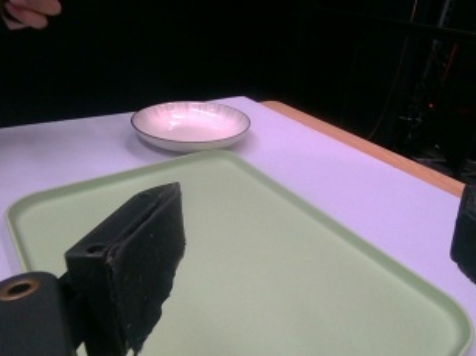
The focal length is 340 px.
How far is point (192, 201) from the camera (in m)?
0.39
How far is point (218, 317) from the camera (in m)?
0.26
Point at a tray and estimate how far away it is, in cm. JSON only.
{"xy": [266, 263], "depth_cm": 32.0}
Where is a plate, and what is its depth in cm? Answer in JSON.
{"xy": [190, 122], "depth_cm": 59.3}
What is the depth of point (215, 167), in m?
0.47
